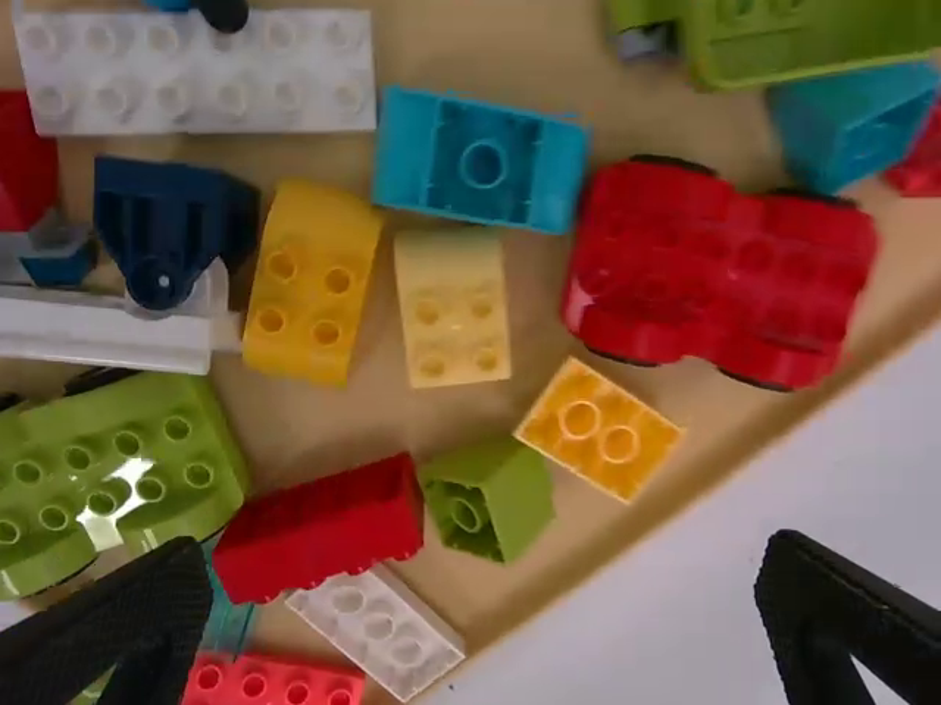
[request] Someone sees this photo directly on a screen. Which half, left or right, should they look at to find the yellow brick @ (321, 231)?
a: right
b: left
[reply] b
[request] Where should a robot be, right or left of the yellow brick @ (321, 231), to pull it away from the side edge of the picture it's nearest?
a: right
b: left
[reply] a
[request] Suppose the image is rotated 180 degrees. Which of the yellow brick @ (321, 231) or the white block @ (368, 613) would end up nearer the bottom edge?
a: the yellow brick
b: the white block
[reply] a
